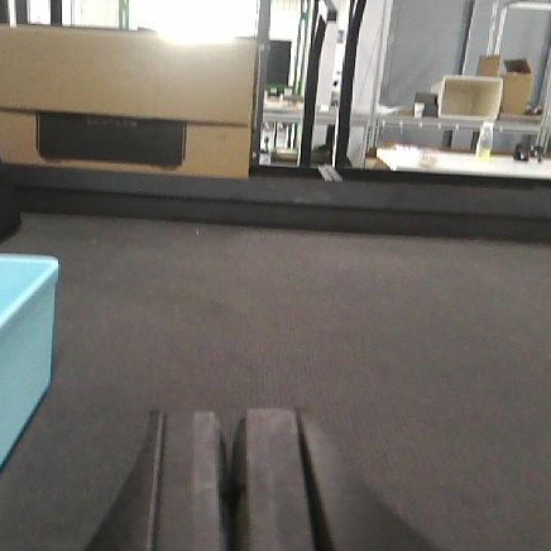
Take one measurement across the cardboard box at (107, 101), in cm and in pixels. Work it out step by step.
Physical size: about 22.2 cm
Edges: (103, 169), (112, 30)
Size in the image = sqrt((112 - 103)^2 + (169 - 30)^2) = 139 px
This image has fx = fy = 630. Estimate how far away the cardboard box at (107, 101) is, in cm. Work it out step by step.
Depth = focal length * physical size / size in the image = 630 * 22.2 / 139 = 100.6 cm
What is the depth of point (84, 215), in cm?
109.0
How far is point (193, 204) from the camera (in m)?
1.067
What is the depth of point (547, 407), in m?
0.503
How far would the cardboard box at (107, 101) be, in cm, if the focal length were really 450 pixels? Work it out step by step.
Depth = focal length * physical size / size in the image = 450 * 22.2 / 139 = 71.9 cm
